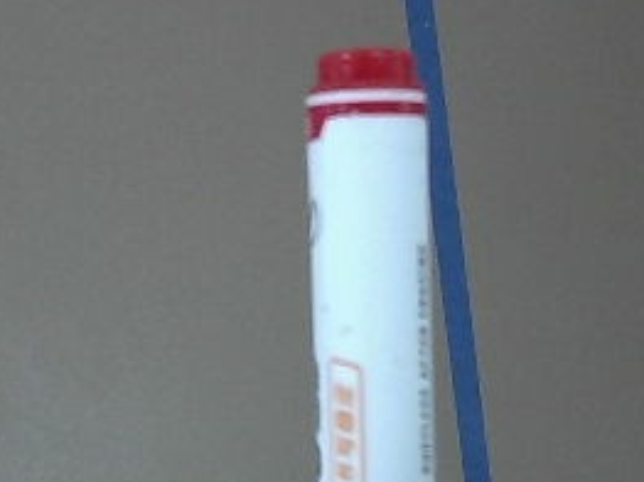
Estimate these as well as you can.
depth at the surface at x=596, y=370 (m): 0.427
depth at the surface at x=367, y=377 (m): 0.130
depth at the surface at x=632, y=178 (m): 0.410
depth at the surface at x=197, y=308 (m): 0.447
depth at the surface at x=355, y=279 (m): 0.129
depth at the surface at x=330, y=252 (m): 0.131
